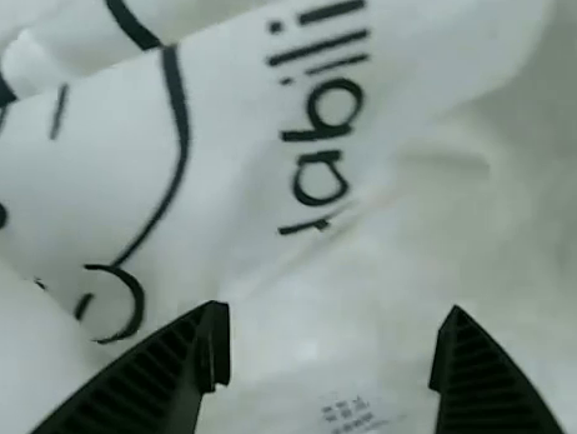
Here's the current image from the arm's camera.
camera to pixel x=4, y=90 distance pls
[centimetres] Just the number.
Answer:
14.5
camera to pixel x=327, y=262 distance pls
[centimetres] Just the number.
Answer:
18.1
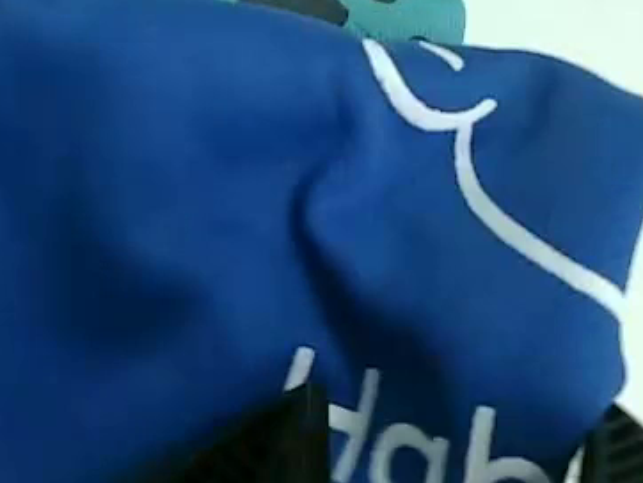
camera to the blue shirt near x=144, y=265 distance pls
[centimetres] Just the number.
Answer:
12.6
camera to pixel x=148, y=389 distance pls
[centimetres] Just the number.
Answer:
12.9
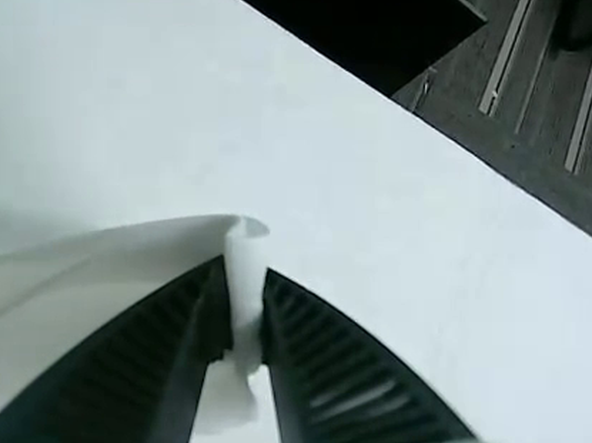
camera to pixel x=237, y=49 distance pls
[centimetres] Just the number.
Answer:
37.7
camera to pixel x=477, y=86 distance pls
[centimetres] Just the number.
Answer:
145.6
